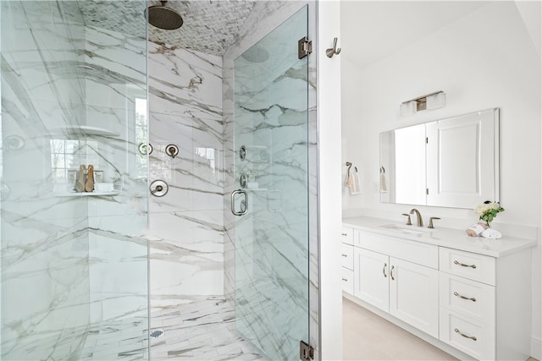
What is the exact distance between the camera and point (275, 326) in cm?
176

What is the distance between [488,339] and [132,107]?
2442 mm

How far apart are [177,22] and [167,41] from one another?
0.44 m

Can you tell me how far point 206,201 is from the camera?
2721 millimetres

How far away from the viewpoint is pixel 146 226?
1.45 metres

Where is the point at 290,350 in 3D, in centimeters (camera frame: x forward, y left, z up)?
(164, -12, -101)

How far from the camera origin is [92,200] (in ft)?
4.09

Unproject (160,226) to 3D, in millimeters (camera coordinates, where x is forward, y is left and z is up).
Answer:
(2535, 1011, -426)

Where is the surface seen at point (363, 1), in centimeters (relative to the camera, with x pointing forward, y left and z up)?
(230, -77, 149)

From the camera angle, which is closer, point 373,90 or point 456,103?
point 456,103

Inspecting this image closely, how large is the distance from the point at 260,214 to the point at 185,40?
68.5 inches

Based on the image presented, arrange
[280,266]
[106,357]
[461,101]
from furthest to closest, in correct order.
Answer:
[461,101], [280,266], [106,357]

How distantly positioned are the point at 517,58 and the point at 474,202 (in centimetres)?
111

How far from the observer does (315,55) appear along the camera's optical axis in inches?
58.5

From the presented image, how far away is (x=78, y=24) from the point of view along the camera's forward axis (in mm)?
1228

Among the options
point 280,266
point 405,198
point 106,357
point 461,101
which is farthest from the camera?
point 405,198

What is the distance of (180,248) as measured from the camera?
2617 mm

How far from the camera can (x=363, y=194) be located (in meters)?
3.31

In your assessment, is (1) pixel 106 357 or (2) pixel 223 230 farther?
(2) pixel 223 230

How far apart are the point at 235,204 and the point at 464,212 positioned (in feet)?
6.40

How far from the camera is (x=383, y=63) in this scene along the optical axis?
3092 millimetres

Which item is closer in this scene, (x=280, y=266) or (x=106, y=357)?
(x=106, y=357)

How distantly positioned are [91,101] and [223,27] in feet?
4.75
